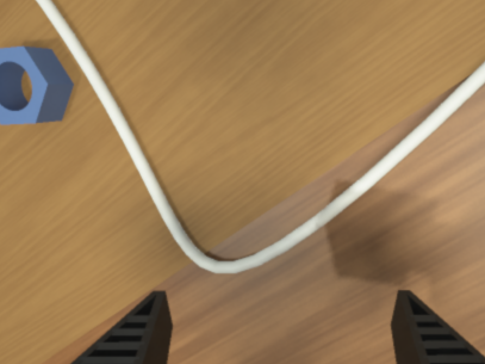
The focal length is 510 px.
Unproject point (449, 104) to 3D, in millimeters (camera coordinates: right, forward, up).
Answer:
(76, 179, 28)

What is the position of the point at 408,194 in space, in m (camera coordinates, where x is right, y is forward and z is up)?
(0.066, 0.196, -0.005)

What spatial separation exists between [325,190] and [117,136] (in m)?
0.098

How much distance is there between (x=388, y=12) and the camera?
186 millimetres

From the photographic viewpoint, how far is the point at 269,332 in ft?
0.750

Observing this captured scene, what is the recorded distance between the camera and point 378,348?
0.212 meters

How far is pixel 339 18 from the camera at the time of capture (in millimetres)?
193

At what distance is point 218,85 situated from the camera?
0.215 meters

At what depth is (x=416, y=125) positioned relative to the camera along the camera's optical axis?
19.1 cm

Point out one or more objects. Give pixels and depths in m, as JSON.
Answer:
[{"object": "nut", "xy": [10, 89], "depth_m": 0.243}]

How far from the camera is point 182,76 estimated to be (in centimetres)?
22.0

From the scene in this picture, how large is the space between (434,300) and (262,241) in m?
0.076

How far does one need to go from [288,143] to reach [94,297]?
0.128 meters

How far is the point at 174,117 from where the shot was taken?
0.738 ft
